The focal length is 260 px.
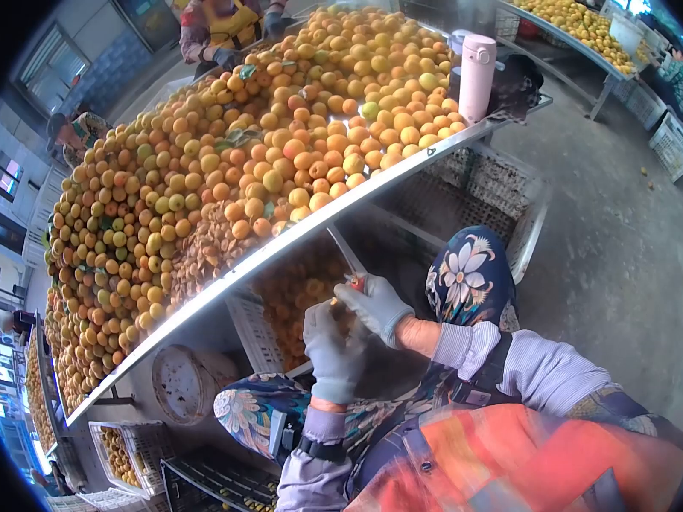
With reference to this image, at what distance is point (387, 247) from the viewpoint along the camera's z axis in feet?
2.614

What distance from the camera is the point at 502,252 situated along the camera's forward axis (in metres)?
0.339

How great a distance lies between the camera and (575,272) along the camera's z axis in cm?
66.9

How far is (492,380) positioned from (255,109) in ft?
2.545

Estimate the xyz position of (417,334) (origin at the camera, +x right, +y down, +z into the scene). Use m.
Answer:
(0.092, 0.095, 0.298)

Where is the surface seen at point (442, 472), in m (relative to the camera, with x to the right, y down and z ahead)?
(0.098, 0.221, 0.184)

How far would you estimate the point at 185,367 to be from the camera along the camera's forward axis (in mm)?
722

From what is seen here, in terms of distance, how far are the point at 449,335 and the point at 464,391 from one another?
0.271 ft

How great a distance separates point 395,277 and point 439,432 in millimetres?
595

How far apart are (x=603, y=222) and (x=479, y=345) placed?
106.0cm

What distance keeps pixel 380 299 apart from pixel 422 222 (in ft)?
1.963

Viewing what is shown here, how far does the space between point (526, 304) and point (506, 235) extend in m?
0.250

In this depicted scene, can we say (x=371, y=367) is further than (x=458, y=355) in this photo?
Yes

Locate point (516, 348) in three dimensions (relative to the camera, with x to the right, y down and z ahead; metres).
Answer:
(0.201, 0.107, 0.240)

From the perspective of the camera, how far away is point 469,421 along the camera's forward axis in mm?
223

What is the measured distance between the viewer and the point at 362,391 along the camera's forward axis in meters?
0.730

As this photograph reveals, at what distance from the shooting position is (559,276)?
0.694 meters

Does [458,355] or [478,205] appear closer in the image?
[458,355]

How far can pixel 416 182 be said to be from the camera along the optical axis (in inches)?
35.14

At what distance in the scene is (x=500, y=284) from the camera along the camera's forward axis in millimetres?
334
